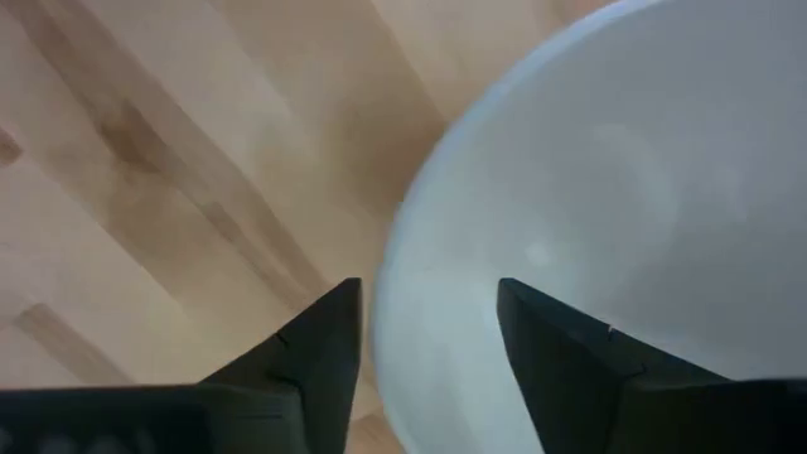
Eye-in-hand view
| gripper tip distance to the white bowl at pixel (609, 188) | 0.084 m |
